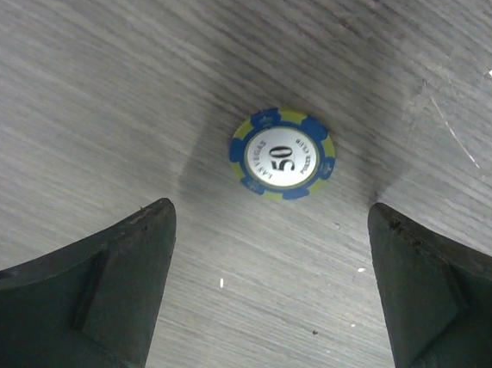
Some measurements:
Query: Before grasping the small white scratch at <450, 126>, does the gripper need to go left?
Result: Nope
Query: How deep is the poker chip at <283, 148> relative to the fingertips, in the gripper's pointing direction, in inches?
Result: About 0.5 in along the axis.
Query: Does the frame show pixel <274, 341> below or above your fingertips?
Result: In the frame, pixel <274, 341> is below the fingertips.
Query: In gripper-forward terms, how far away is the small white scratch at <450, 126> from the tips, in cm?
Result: 1.2 cm.
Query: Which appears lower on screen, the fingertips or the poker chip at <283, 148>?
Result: In the camera image, the fingertips appear lower than the poker chip at <283, 148>.
